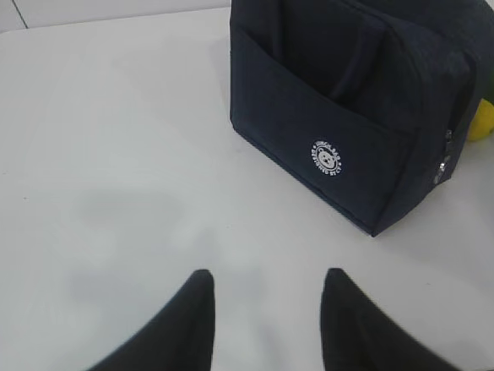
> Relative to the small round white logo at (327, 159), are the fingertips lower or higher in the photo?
lower
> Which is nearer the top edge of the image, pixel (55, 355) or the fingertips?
the fingertips
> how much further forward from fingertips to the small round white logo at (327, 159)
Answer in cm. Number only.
25.8
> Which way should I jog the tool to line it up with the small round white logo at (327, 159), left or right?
right
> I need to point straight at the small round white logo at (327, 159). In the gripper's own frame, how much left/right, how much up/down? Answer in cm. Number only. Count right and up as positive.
[5.6, -3.3]
